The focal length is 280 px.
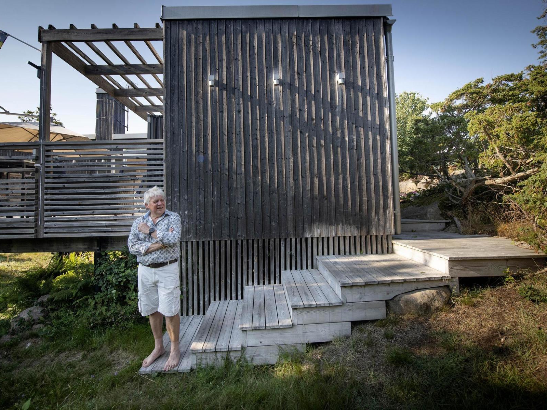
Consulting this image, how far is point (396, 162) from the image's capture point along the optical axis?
15.1 ft

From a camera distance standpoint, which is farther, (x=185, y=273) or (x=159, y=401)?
(x=185, y=273)

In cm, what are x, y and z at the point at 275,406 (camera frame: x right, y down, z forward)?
(1, 161, 222)

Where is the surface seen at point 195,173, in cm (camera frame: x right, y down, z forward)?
(-127, -51, 439)

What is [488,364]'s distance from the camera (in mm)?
2333

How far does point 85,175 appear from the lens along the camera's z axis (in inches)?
183

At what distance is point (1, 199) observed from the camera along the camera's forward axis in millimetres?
4764

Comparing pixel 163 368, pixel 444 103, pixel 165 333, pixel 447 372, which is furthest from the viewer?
pixel 444 103

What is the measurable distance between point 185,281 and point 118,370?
1547mm

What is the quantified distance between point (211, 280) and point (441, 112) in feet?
27.8

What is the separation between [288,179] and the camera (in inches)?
177

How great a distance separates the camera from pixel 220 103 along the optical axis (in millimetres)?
4466

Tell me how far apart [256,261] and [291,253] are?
564 mm

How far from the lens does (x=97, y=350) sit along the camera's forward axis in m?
3.41

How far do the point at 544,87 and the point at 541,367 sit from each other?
255 inches

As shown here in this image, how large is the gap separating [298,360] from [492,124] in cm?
495

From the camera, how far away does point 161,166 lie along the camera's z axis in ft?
15.5

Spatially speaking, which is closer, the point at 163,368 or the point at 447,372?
the point at 447,372

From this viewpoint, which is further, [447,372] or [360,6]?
[360,6]

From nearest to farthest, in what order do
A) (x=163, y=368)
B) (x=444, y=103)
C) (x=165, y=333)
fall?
1. (x=163, y=368)
2. (x=165, y=333)
3. (x=444, y=103)

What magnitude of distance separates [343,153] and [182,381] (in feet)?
12.3

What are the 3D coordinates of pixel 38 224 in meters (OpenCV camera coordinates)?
(-4.07, 0.34, 4.57)

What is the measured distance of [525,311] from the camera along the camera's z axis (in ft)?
9.30
